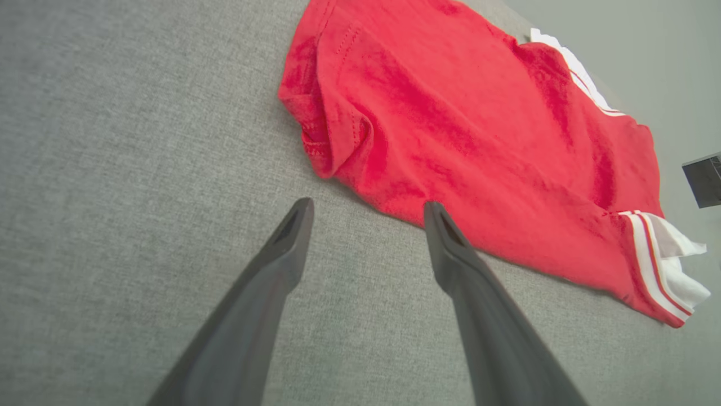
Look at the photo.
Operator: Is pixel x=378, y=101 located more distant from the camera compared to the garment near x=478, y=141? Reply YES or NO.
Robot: NO
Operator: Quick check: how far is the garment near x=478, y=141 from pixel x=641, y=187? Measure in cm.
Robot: The distance is about 23.2 cm.
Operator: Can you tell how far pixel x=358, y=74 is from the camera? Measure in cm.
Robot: Depth: 15.9 cm.
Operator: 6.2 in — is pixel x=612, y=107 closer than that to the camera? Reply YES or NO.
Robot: NO
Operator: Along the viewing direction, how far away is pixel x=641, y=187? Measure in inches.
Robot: Its depth is about 11.0 in.
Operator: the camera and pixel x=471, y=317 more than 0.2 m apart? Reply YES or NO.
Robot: NO
